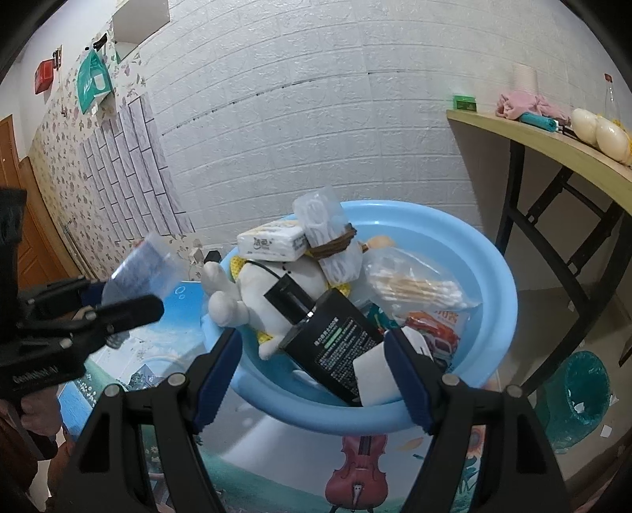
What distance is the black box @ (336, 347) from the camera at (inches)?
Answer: roughly 6.3 in
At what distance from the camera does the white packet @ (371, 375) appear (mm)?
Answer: roughly 130 mm
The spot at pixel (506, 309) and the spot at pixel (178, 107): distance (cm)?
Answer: roughly 87.7 cm
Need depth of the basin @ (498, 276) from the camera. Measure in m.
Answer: roughly 0.144 m
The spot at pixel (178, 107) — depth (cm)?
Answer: roughly 55.4 cm
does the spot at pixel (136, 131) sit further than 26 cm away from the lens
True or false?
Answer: true
